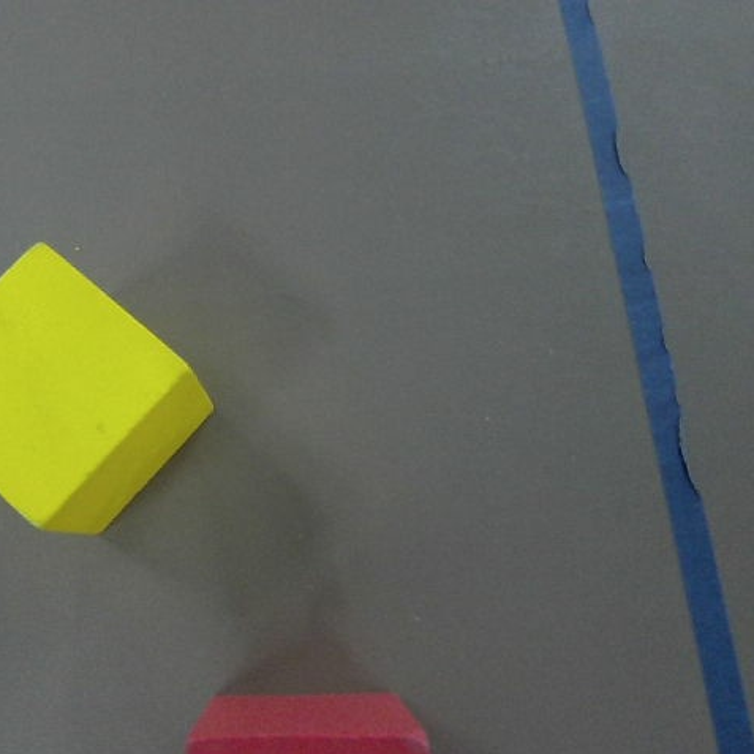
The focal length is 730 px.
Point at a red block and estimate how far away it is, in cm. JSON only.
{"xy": [362, 726], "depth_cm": 15.8}
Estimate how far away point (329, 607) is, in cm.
20.8
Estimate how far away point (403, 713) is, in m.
0.17
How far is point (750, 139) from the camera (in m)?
0.23
